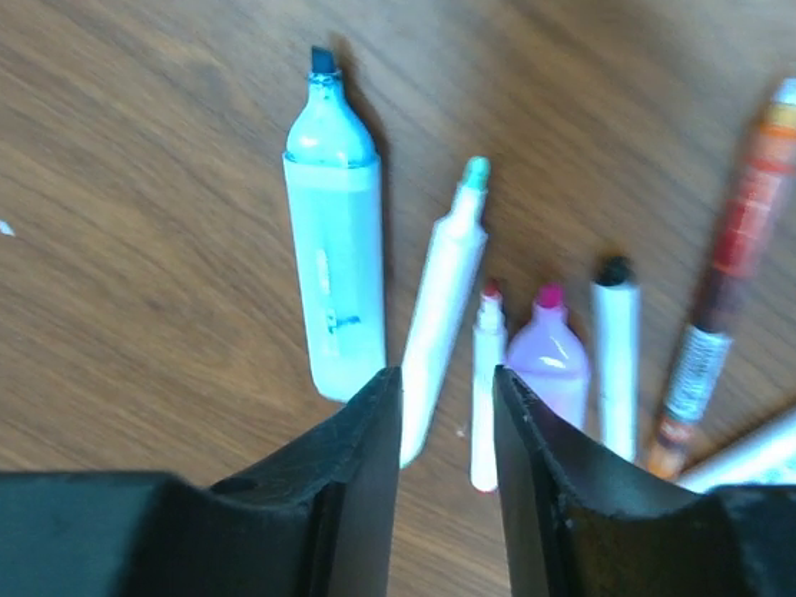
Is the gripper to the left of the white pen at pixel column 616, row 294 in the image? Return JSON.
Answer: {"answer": true}
